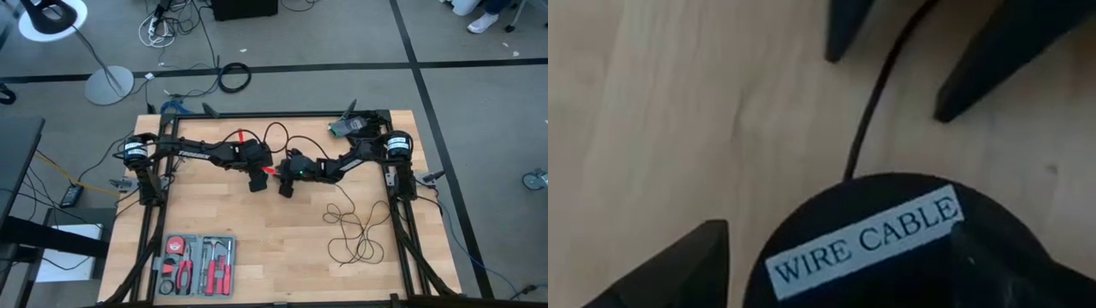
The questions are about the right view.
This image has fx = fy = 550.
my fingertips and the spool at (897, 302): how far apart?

20 mm

